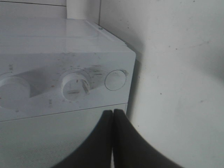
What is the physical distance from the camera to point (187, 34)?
0.639 ft

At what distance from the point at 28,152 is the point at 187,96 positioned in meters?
0.242

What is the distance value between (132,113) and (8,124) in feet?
0.650

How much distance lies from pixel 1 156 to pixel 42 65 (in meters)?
0.153

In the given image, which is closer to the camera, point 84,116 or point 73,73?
point 73,73

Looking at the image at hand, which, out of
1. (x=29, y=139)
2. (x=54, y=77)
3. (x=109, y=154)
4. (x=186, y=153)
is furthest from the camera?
(x=29, y=139)

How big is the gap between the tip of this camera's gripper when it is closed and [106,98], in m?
0.158

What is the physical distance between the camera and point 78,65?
236mm

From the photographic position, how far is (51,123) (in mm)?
262

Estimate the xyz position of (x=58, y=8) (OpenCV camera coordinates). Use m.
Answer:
(-0.282, -0.366, 0.935)

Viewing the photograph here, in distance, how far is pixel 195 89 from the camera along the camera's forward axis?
188 millimetres

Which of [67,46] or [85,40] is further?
[85,40]

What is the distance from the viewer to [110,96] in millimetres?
279

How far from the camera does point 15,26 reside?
0.327m

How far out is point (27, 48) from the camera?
0.732ft

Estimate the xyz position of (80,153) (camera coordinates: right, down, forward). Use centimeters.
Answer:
(-1.2, 3.0, 6.9)

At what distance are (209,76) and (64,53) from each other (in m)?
0.166

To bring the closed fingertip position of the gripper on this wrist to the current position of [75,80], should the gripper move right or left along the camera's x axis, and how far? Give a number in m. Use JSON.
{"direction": "left", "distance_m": 0.048}

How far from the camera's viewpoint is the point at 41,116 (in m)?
0.250

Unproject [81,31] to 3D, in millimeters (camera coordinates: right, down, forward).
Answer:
(-61, -90, 351)

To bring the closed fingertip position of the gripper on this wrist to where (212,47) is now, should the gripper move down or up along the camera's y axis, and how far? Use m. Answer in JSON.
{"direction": "up", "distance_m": 0.059}

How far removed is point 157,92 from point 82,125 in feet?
0.429

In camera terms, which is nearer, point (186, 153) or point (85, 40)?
point (186, 153)

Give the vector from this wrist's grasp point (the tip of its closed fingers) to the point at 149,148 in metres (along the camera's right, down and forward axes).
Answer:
(0.015, -0.002, -0.048)

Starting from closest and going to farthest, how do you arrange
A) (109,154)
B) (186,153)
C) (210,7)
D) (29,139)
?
(109,154) → (210,7) → (186,153) → (29,139)

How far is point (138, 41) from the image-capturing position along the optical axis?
0.296 m

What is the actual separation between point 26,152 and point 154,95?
212 millimetres
